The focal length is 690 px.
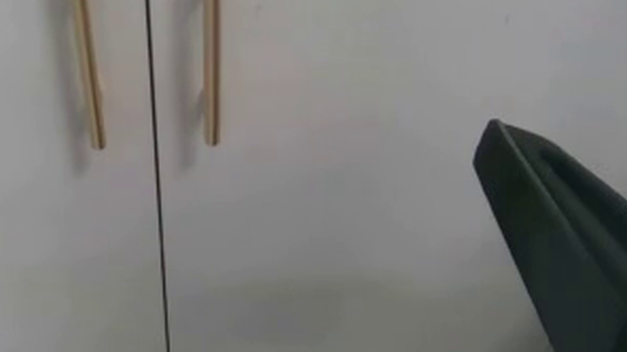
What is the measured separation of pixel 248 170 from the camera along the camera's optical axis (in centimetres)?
51.3

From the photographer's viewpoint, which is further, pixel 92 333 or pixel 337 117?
pixel 92 333

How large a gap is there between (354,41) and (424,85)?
65 millimetres

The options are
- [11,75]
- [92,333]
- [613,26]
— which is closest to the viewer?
[11,75]

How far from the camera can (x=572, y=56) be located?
50.0 cm

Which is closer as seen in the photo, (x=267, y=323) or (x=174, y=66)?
(x=174, y=66)

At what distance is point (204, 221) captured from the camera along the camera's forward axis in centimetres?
54.1

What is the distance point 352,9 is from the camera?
43.8 cm

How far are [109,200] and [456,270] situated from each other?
1.027 ft

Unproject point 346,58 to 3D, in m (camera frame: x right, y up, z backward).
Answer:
(0.019, 0.077, -0.462)

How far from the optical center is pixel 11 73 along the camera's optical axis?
1.366 feet

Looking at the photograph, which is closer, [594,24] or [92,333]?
[594,24]

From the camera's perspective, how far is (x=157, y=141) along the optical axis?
1.565 ft

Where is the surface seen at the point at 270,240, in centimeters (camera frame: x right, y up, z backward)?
(-3.7, -5.2, -57.0)

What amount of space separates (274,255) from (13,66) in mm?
268

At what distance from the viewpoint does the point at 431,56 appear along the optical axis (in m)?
0.475

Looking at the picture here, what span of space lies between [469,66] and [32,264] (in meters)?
0.364

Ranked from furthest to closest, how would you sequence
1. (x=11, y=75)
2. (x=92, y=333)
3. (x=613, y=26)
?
(x=92, y=333)
(x=613, y=26)
(x=11, y=75)

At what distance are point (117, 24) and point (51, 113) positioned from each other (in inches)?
3.28

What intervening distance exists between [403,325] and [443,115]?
253mm

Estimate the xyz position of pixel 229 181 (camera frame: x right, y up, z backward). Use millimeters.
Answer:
(-64, -4, -517)

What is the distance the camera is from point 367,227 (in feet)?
1.908

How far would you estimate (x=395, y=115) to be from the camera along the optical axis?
505mm
